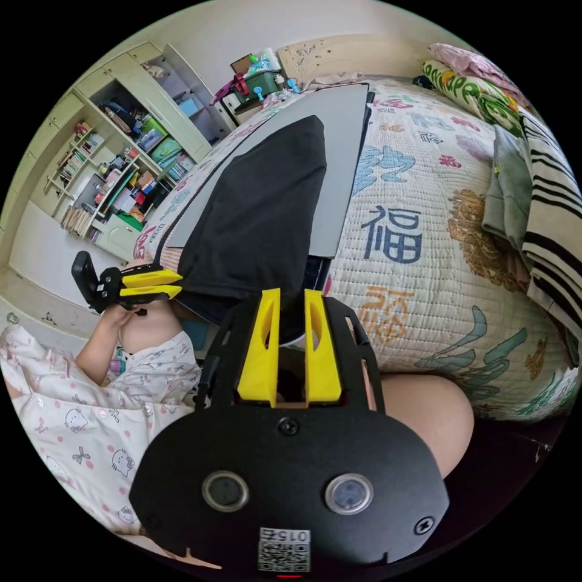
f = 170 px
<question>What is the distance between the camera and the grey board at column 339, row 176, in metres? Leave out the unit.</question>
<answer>0.327</answer>
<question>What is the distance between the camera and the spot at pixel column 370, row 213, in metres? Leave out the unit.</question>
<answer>0.278</answer>
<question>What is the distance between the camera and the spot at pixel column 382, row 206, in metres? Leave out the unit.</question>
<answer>0.275</answer>
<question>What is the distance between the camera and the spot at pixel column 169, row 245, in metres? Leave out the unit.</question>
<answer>0.522</answer>
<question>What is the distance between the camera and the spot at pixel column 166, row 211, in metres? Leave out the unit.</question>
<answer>0.766</answer>
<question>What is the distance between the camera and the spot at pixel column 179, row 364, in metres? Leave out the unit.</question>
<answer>0.449</answer>
